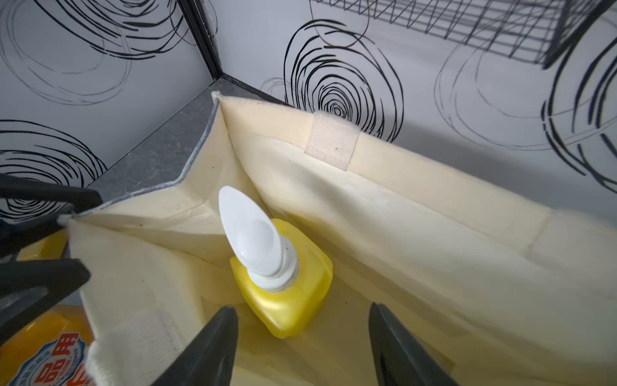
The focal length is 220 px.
The distance between the camera and the spot at (227, 143) comes out to 186 mm.
The depth of the spot at (219, 45) is 633 mm.
The z-distance from the camera to the spot at (397, 175) is 139 mm.
Looking at the spot at (401, 95) and the spot at (556, 105), the camera sits closer to the spot at (556, 105).
The estimated depth of the spot at (308, 175) from the camera is 180 mm.
The spot at (324, 93) is at a depth of 507 mm.
